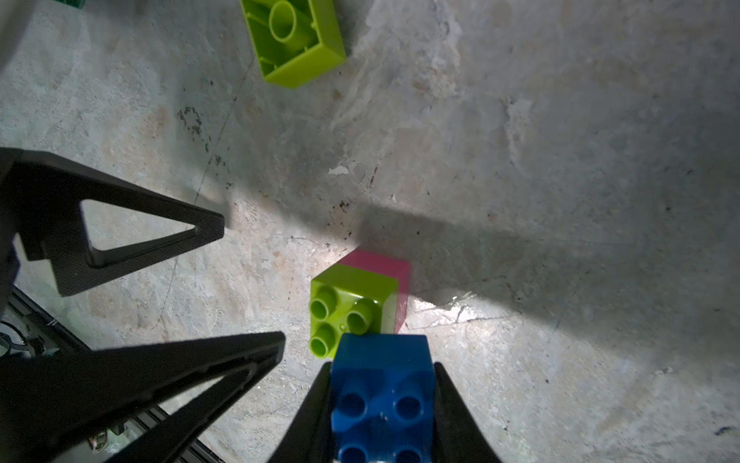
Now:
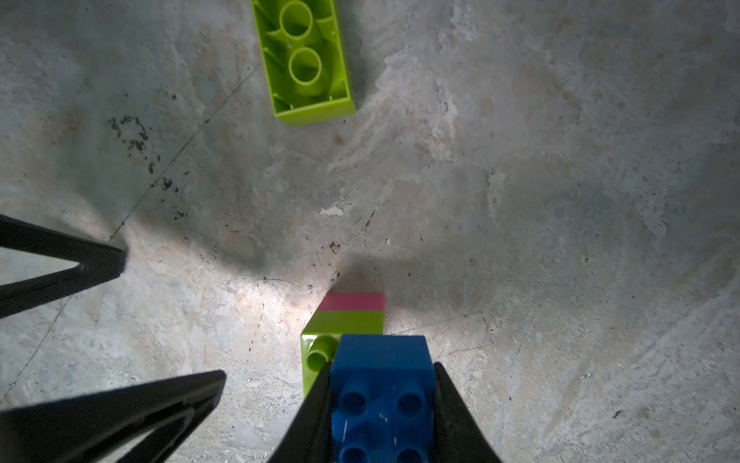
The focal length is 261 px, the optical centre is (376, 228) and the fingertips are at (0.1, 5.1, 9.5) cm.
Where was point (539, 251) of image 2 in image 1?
[585, 200]
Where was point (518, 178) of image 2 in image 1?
[551, 103]
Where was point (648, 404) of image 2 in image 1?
out of view
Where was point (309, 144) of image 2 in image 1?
[312, 104]
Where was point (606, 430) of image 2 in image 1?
[702, 447]
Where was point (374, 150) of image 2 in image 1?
[371, 99]
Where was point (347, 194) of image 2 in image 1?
[350, 151]
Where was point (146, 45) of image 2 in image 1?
[189, 42]
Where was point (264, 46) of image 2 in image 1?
[247, 11]
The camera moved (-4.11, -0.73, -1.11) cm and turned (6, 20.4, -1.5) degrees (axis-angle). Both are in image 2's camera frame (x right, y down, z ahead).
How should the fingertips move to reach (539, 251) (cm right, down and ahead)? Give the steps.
In image 1: (585, 200)
Lens distortion: small
With the camera's turn undone = (585, 200) rotated by (-6, -20.4, 1.5) degrees = (462, 234)
Parallax in x = 462 - 539 = -77 px
Pixels from centre = 462 - 376 = 86 px
Depth = (focal length * move right - pixels from centre * move ahead) / parallax = (261 * (-4.11) - 86 * (-1.11)) / (-77) = (-1072.71 - (-95.46)) / (-77) = -977.25 / (-77) = 12.7 cm
Right of the camera = (x - centre x) * depth / focal length = (539 - 376) * 12.7 / 261 = 7.9 cm
Down from the camera = (y - centre y) * depth / focal length = (251 - 228) * 12.7 / 261 = 1.1 cm
From the fingertips = (right, down, depth) - fingertips = (7.9, 1.1, 12.7) - (0.1, 5.1, 9.5) = (7.8, -4.0, 3.2) cm
Between the fingers? no
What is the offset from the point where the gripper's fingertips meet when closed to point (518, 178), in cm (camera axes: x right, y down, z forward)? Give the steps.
In image 1: (551, 103)
Lens distortion: small
With the camera's turn undone = (551, 103) rotated by (-6, -20.4, 1.5) degrees = (437, 153)
Parallax in x = 437 - 518 = -81 px
Pixels from centre = 437 - 376 = 61 px
Depth = (focal length * move right - pixels from centre * move ahead) / parallax = (261 * (-4.11) - 61 * (-1.11)) / (-81) = (-1072.71 - (-67.71)) / (-81) = -1005 / (-81) = 12.4 cm
Right of the camera: about 6.8 cm
Down from the camera: about -2.2 cm
From the fingertips = (right, down, depth) - fingertips = (6.8, -2.2, 12.4) - (0.1, 5.1, 9.5) = (6.7, -7.3, 2.9) cm
Between the fingers? no
